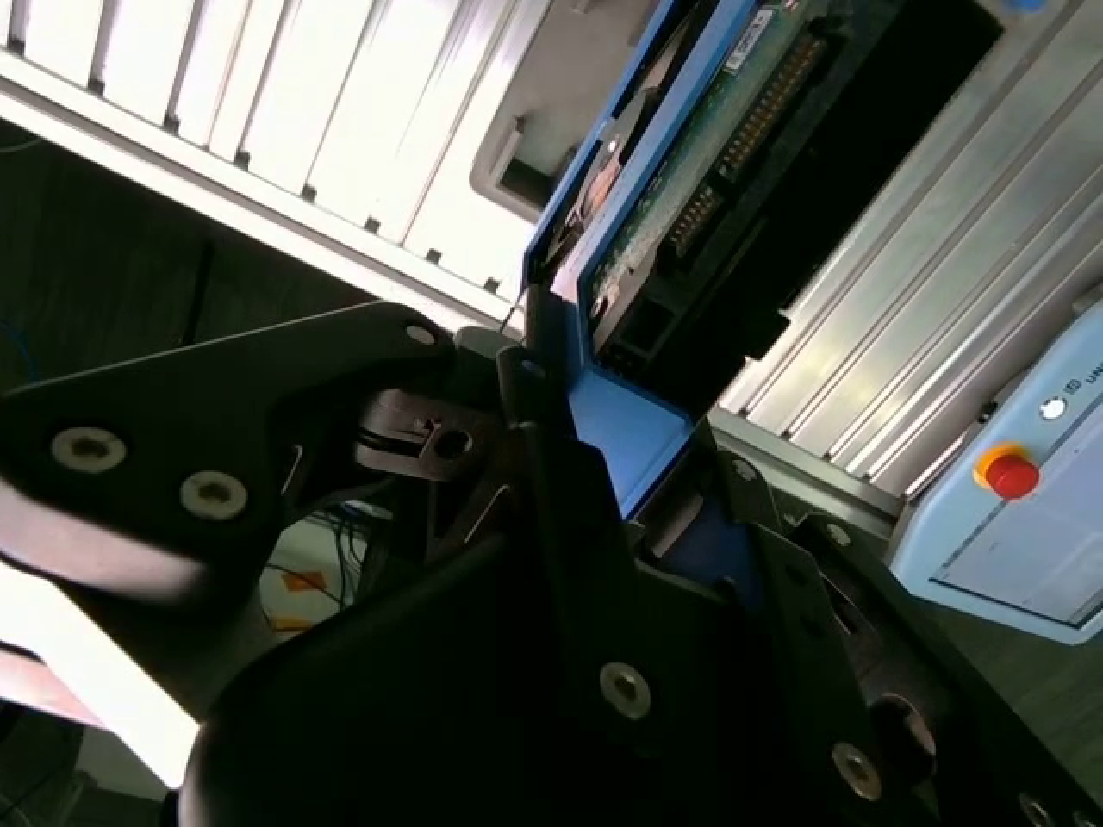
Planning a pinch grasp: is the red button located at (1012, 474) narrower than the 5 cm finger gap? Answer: yes
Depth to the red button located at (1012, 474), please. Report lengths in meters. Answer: 0.441
